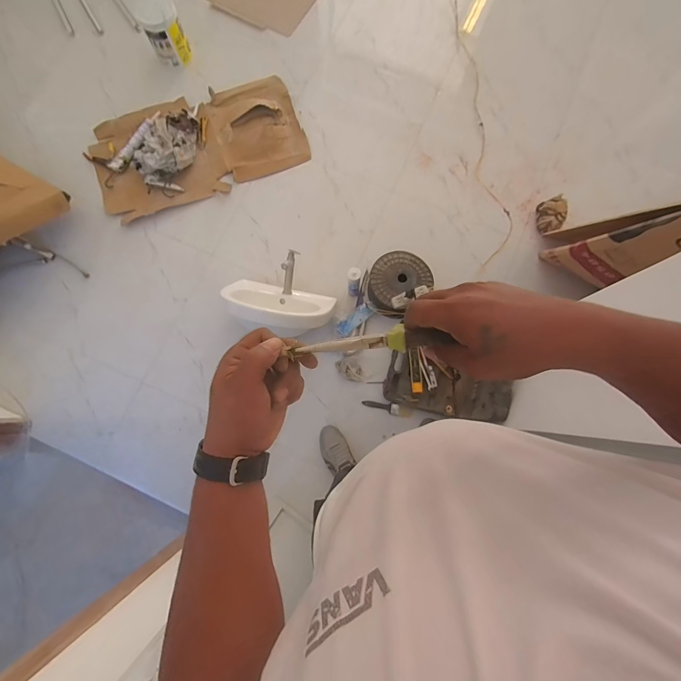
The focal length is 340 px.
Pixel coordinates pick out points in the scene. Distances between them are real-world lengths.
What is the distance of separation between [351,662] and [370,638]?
0.59 inches

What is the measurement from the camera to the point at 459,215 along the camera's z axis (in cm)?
160.9

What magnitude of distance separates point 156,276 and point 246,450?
1515mm

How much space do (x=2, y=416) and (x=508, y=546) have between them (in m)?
1.870

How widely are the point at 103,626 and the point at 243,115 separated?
6.768 ft

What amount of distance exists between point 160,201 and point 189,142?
13.33 inches

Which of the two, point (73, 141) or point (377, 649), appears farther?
point (73, 141)

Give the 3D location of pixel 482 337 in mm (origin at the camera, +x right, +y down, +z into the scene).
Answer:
(111, -2, 269)

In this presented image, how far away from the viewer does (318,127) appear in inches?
69.83

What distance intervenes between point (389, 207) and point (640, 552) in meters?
1.663

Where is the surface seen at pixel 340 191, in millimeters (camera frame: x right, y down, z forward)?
(-1, -733, 1695)

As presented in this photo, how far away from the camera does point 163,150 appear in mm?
1615

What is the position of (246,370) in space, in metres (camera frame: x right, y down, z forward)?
(-0.078, 0.025, 0.287)

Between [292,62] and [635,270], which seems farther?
[292,62]

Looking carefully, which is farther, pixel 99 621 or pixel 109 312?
pixel 109 312

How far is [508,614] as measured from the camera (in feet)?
0.595

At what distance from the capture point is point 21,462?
1.465 m

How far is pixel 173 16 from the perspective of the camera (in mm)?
1820

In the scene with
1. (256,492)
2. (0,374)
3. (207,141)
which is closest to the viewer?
(256,492)

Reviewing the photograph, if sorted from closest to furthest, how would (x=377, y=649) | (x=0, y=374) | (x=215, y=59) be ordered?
(x=377, y=649) < (x=0, y=374) < (x=215, y=59)

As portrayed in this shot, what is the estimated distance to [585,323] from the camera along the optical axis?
25.0 centimetres

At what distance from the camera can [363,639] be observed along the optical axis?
198 mm

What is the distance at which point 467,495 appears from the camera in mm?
275
